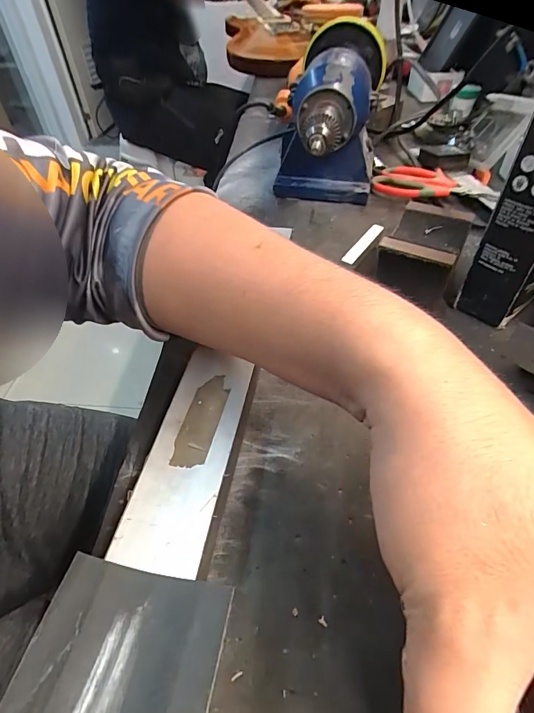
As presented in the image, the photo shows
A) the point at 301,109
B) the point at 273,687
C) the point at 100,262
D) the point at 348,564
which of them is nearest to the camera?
the point at 273,687

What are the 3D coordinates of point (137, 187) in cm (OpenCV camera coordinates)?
(-8.3, -10.8, 24.8)

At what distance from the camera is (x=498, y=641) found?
0.099 m

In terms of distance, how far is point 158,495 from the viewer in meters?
0.223

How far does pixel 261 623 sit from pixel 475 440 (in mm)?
157

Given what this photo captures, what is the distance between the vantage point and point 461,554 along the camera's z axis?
106 mm

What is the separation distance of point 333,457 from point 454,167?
0.501 meters

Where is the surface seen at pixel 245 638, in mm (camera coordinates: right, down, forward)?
(-11, 144, 197)

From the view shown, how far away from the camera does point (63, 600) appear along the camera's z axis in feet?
0.590

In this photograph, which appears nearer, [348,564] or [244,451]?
[348,564]

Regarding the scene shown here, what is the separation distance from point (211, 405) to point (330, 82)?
0.405m

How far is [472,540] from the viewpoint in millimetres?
106

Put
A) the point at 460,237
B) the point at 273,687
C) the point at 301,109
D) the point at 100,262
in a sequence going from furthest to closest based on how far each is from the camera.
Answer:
the point at 301,109 → the point at 460,237 → the point at 100,262 → the point at 273,687

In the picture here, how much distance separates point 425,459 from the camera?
0.119 m

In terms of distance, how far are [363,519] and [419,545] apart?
0.431 ft

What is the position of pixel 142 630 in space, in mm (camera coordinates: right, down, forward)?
(-58, 127, 179)

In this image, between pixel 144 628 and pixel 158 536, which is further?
pixel 158 536

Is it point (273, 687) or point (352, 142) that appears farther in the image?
point (352, 142)

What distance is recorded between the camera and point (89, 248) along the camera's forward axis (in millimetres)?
246

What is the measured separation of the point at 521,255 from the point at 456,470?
259mm

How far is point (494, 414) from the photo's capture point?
0.120 metres

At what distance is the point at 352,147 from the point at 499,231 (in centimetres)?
25.5

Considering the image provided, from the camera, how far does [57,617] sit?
17.6 centimetres
